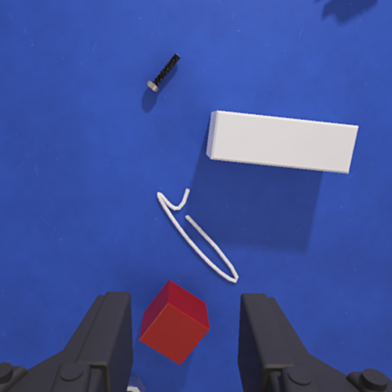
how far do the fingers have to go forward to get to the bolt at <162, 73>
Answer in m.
0.185 metres.
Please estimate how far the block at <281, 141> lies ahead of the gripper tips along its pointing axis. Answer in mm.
152 millimetres.
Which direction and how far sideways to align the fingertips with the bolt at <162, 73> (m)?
Left by 0.019 metres.
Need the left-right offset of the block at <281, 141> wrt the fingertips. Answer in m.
Right by 0.068 metres.
